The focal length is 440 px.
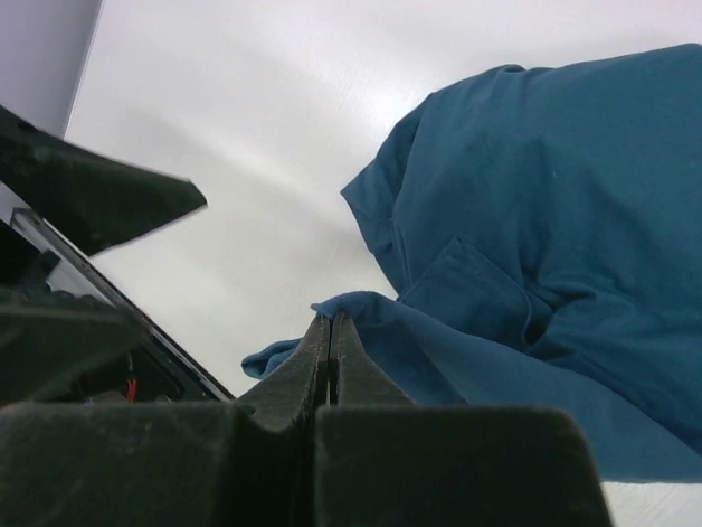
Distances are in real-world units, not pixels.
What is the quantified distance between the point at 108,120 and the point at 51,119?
0.449 feet

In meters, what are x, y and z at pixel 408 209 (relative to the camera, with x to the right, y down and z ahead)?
(0.041, -0.038, 0.313)

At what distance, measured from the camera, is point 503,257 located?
29.0cm

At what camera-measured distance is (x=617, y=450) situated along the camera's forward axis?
231 millimetres

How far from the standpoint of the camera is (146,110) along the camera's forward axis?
0.492 metres

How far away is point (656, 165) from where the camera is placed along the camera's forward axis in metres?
0.229

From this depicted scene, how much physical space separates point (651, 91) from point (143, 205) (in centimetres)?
26.3

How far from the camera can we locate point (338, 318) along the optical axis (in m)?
0.142

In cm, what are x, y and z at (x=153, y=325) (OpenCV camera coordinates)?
(-23.1, 7.2, 51.1)

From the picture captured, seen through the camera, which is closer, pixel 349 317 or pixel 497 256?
pixel 349 317

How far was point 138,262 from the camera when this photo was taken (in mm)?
514

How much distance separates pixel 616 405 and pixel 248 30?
430 millimetres

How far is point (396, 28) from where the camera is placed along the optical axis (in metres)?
0.355

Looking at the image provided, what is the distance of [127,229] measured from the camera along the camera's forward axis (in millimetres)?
214

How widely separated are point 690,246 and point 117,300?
562 mm

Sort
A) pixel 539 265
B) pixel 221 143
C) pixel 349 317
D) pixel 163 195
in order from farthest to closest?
pixel 221 143
pixel 539 265
pixel 163 195
pixel 349 317

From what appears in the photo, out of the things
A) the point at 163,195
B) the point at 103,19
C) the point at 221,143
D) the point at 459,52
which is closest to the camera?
the point at 163,195

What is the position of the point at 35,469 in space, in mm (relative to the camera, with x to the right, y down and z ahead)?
(-23, 15, 31)

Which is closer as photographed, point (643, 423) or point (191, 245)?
point (643, 423)

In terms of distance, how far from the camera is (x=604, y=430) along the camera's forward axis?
0.766 feet

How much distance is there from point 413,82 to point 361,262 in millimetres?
153

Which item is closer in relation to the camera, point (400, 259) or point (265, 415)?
point (265, 415)

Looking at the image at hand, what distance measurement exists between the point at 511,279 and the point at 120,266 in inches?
17.88
